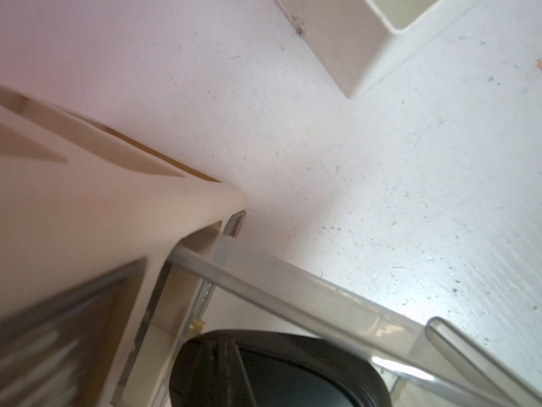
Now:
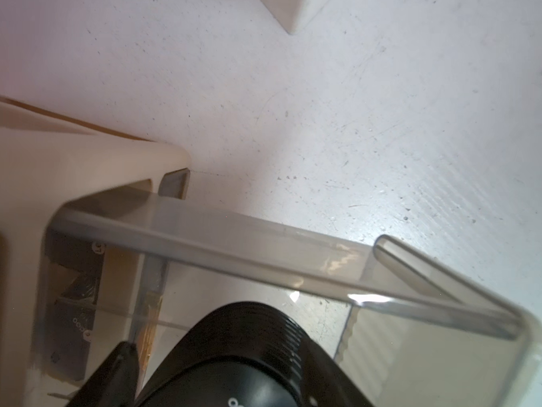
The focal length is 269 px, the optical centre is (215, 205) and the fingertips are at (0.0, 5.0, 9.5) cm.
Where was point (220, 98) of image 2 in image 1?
[276, 146]
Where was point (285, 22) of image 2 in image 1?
[345, 88]
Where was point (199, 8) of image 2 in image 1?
[267, 68]
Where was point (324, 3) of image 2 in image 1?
[385, 75]
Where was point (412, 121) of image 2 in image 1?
[467, 193]
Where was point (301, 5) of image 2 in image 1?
[363, 77]
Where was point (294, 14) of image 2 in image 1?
[356, 83]
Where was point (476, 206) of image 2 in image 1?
[538, 292]
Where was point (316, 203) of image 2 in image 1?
[358, 258]
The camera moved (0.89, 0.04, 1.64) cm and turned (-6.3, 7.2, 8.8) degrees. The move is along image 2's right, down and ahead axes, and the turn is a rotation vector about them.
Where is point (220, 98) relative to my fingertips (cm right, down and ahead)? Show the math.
Same point in image 1: (276, 146)
Lens distortion: small
Without the rotation = (276, 146) rotated by (6.3, -7.2, -8.8) degrees = (231, 109)
Shift in x = 231 - 220 = 11 px
Pixels from centre = 231 - 215 = 16 px
Depth = (focal length × move right - pixels from centre × move ahead) / shift = (269 × 0.89 - 16 × 1.64) / 11 = (239.41 - 26.24) / 11 = 213.17 / 11 = 19.4 cm
Right of the camera ≈ 0.4 cm
Down from the camera ≈ -7.2 cm
From the fingertips = (right, down, depth) - fingertips = (0.4, -7.2, 19.4) - (0.0, 5.0, 9.5) = (0.4, -12.2, 9.9) cm
Between the fingers? no
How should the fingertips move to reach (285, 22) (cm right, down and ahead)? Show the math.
Same point in image 1: (345, 88)
Lens distortion: small, but non-square pixels can throw off triangulation
Estimated depth ≈ 17.5 cm
Right of the camera ≈ 4.6 cm
Down from the camera ≈ -11.2 cm
From the fingertips = (right, down, depth) - fingertips = (4.6, -11.2, 17.5) - (0.0, 5.0, 9.5) = (4.6, -16.2, 8.0) cm
Between the fingers? no
